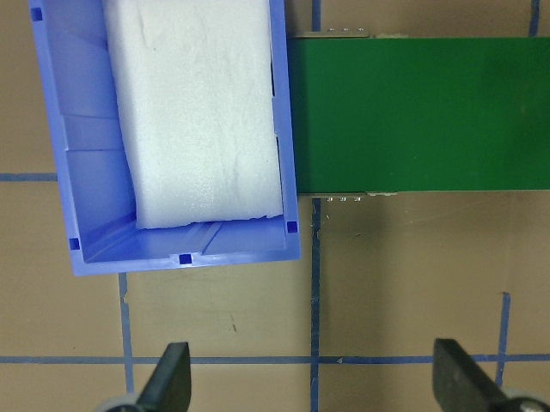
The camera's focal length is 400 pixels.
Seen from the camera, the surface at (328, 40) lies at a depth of 377 millimeters.
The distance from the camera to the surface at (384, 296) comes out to 494 millimeters.
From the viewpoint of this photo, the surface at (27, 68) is 449 millimeters away.
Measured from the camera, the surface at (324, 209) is 475 millimeters away.
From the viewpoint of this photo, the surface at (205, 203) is 439 millimeters away.
